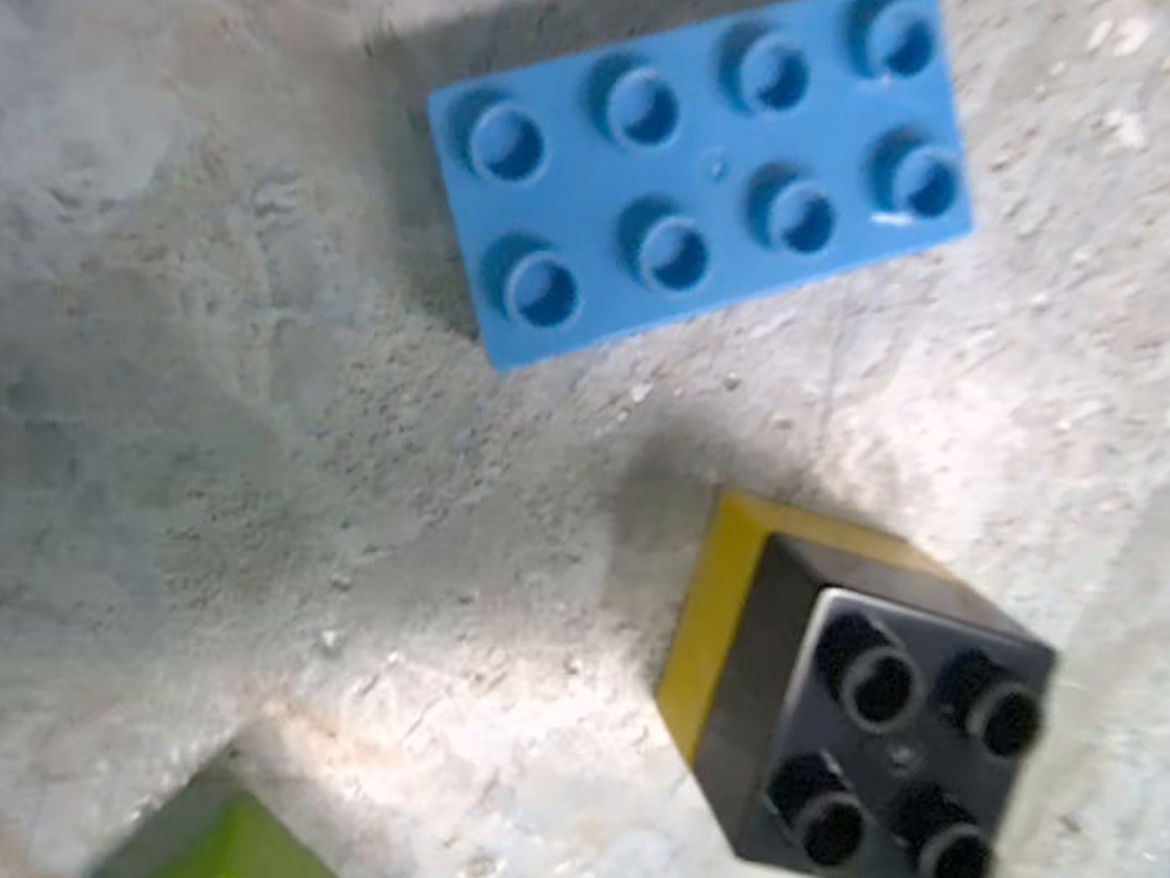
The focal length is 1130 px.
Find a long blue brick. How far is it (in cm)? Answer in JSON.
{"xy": [677, 173], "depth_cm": 13.4}
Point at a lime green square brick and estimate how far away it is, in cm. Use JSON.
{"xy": [240, 873], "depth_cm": 14.0}
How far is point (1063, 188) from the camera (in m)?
0.165
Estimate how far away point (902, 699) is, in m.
0.129
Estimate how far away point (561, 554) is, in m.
0.158
